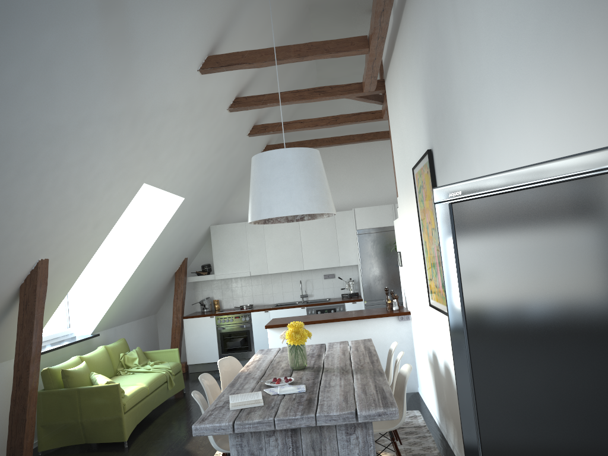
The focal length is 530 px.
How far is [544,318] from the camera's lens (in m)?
0.78

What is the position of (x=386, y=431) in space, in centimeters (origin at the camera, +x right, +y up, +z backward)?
(55, -137, -354)

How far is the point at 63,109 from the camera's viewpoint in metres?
3.55

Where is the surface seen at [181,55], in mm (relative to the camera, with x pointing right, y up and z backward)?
(-1047, 1480, -4517)

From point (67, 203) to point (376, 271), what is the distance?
5118 millimetres

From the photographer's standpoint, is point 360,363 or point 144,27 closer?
point 144,27

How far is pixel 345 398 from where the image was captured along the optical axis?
3.12 meters

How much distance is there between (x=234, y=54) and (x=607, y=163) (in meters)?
4.63

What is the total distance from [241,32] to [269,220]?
2133mm

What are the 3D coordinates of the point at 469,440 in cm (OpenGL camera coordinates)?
(29, -37, -91)

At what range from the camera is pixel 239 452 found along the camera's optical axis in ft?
10.1

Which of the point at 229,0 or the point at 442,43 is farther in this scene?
the point at 229,0

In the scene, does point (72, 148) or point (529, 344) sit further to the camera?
point (72, 148)

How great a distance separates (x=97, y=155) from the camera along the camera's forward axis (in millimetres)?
4284

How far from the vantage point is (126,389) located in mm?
5642

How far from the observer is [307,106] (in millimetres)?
9325

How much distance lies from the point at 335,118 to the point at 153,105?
3.41 m

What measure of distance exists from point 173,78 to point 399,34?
2023mm

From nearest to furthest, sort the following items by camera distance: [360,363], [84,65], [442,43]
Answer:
[442,43], [84,65], [360,363]

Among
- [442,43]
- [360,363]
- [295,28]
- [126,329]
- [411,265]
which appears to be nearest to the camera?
[442,43]

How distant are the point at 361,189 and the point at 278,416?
260 inches

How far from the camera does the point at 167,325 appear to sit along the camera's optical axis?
929 cm

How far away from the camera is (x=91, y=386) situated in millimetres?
5193
